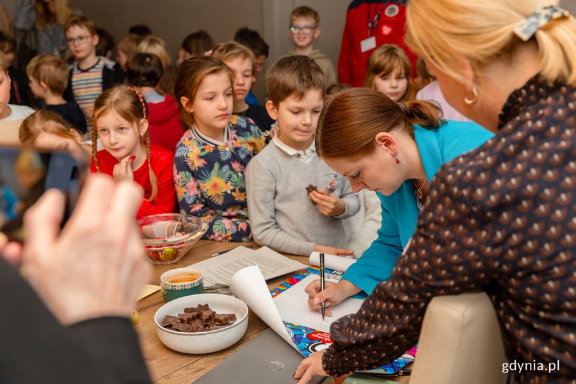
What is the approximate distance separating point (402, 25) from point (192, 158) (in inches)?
119

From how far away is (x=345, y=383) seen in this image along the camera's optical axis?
1.15 metres

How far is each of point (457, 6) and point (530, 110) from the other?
0.21m

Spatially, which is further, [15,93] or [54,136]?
[15,93]

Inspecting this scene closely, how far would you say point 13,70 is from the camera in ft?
15.5

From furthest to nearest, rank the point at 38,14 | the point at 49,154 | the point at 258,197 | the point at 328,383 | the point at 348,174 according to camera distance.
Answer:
the point at 38,14
the point at 258,197
the point at 348,174
the point at 328,383
the point at 49,154

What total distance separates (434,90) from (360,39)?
1550 mm

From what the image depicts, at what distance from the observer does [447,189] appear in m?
0.85

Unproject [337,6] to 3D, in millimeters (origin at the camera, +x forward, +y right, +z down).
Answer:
(6074, 549, -2056)

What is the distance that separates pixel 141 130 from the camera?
242cm

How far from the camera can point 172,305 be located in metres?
1.36

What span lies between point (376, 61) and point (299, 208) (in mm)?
1739

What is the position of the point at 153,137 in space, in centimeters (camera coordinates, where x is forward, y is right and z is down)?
(326, -80, -32)

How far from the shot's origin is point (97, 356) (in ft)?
1.49

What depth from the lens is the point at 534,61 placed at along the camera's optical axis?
902 mm

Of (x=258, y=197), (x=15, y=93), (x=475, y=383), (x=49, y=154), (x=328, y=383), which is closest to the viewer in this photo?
(x=49, y=154)

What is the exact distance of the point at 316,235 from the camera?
7.07ft

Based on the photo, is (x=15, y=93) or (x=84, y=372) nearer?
(x=84, y=372)

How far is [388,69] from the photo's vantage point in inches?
138

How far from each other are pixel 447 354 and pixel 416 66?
138 inches

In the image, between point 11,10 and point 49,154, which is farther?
point 11,10

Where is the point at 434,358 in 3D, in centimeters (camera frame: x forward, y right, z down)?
(88, 23, 27)

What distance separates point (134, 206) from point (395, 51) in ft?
10.7
